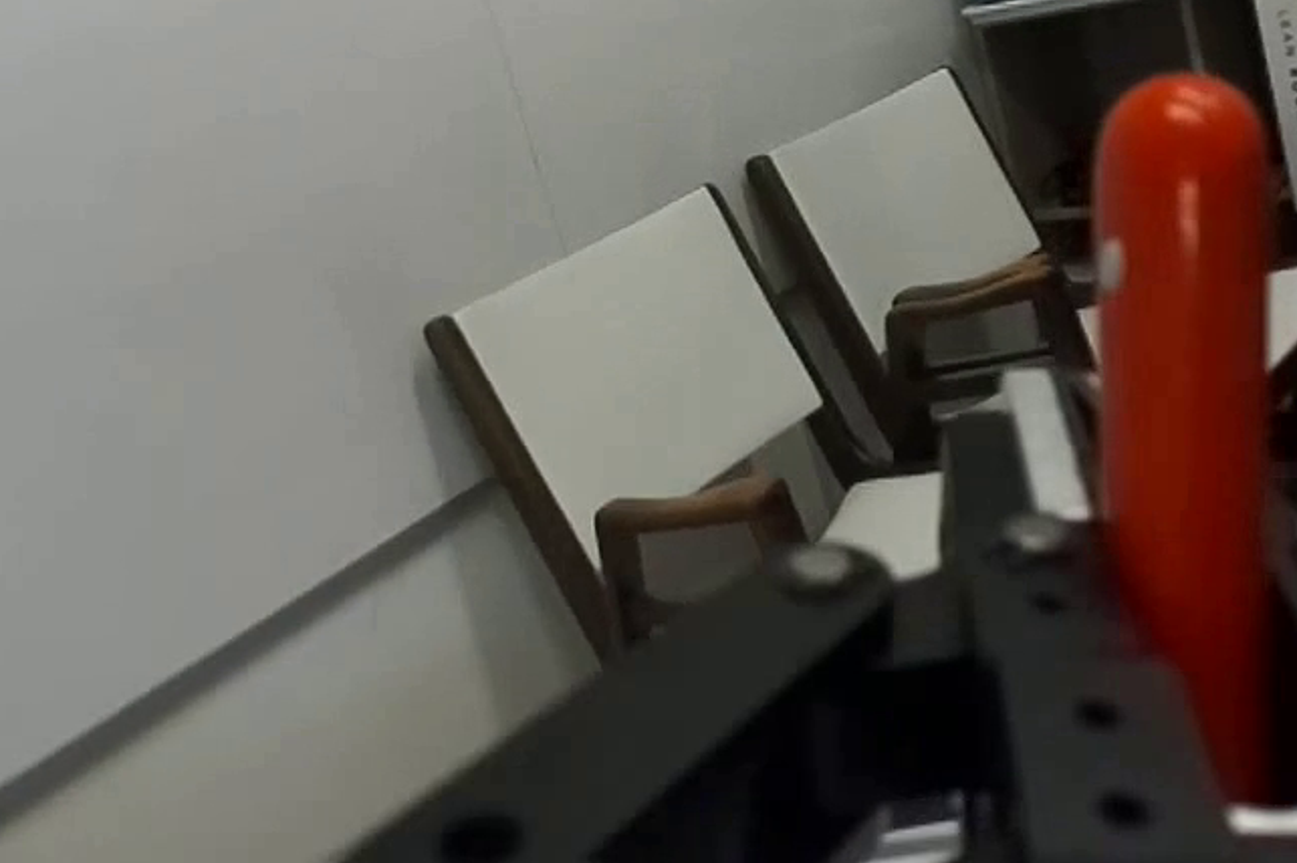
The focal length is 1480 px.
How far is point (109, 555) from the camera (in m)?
1.356
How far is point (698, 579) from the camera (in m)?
1.478
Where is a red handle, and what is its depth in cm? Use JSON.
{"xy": [1176, 182], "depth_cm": 11.5}
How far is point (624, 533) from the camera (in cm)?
145.2
